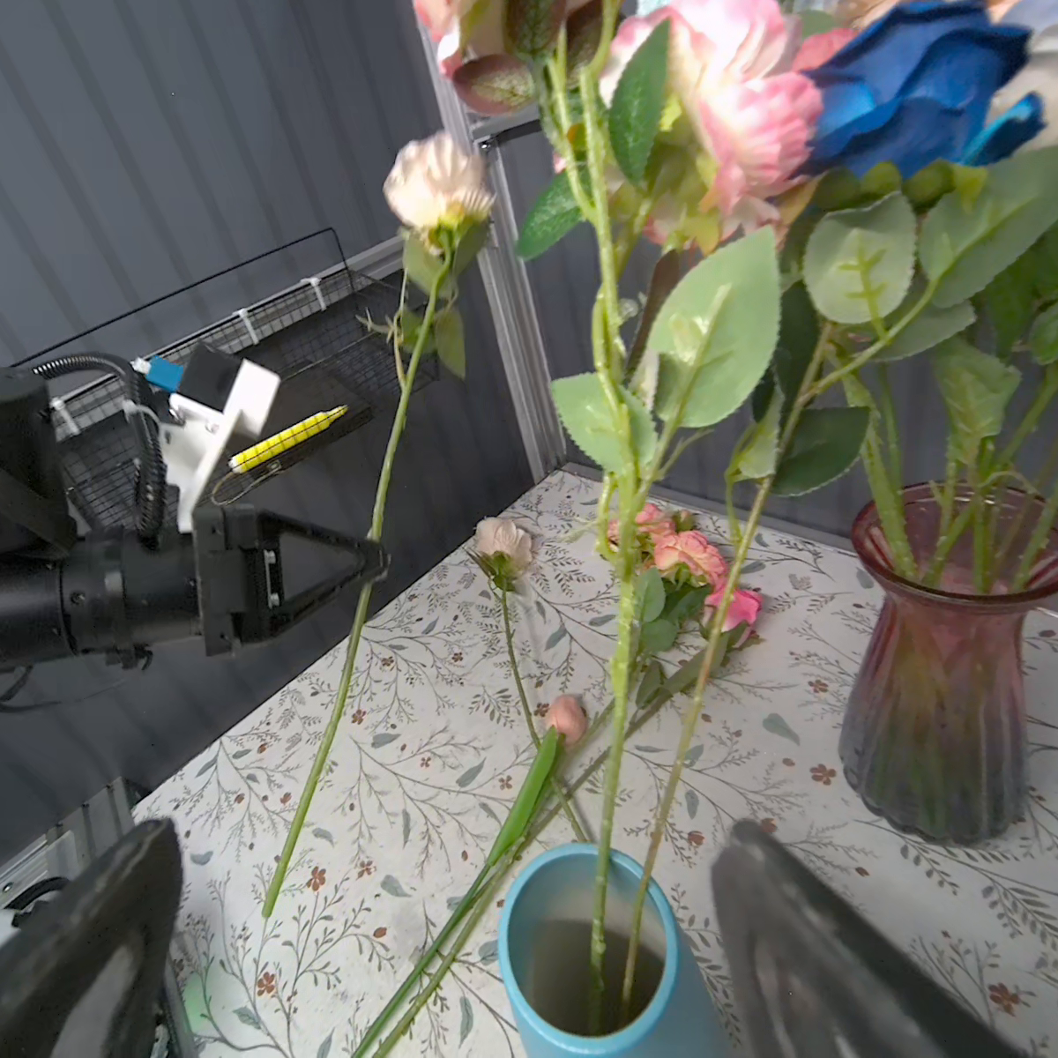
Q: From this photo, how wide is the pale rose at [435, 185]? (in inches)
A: 2.5 in.
